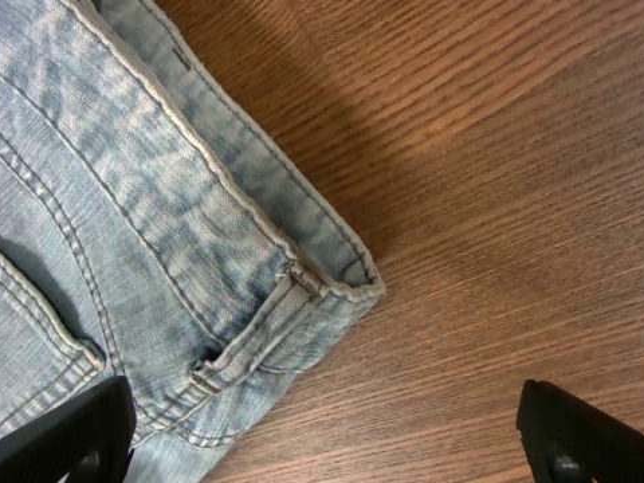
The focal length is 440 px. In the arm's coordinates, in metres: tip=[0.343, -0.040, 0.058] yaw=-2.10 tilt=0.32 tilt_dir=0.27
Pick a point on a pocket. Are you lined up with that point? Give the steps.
Pocket: pixel (0, 364)
Going straight down, the gripper lands at: (379, 298)
Error right in the picture ~ -0.149 m
Error up in the picture ~ -0.033 m
Picture right, in the arm's axes = (cos(yaw), sin(yaw)) = (cos(-2.10), sin(-2.10)) = (-0.505, -0.863)
Picture up, in the arm's axes = (-sin(yaw), cos(yaw)) = (0.863, -0.505)
Move = error right * picture right + error up * picture up = -0.149 * (-0.505, -0.863) + (-0.033) * (0.863, -0.505) = (0.047, 0.145) m
Goal = tip + move = (0.343, -0.040) + (0.047, 0.145) = (0.390, 0.105) m
Length of the move = sqrt(0.047**2 + 0.145**2) = 0.152 m
Lined up (within 0.02 m)? 0.152 >= 0.02, so no
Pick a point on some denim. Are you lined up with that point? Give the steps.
Denim: pixel (134, 250)
Going straight down, the gripper lands at: (379, 298)
Error right in the picture ~ -0.080 m
Error up in the picture ~ 0.019 m
Picture right, in the arm's axes = (cos(yaw), sin(yaw)) = (cos(-2.10), sin(-2.10)) = (-0.505, -0.863)
Picture up, in the arm's axes = (-sin(yaw), cos(yaw)) = (0.863, -0.505)
Move = error right * picture right + error up * picture up = -0.080 * (-0.505, -0.863) + 0.019 * (0.863, -0.505) = (0.057, 0.059) m
Goal = tip + move = (0.343, -0.040) + (0.057, 0.059) = (0.400, 0.019) m
Length of the move = sqrt(0.057**2 + 0.059**2) = 0.082 m
Lined up (within 0.02 m)? 0.082 >= 0.02, so no
